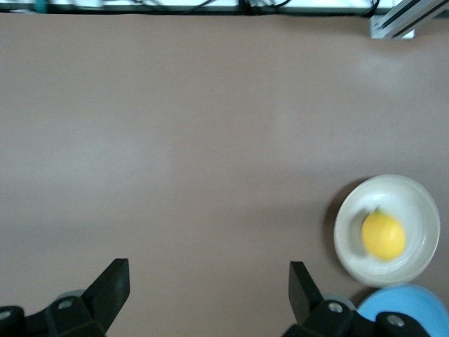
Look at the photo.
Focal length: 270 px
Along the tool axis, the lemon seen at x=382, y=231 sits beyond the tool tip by 28.1 centimetres.
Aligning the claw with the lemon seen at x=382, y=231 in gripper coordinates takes 26.9 centimetres to the right and 6.2 centimetres down.
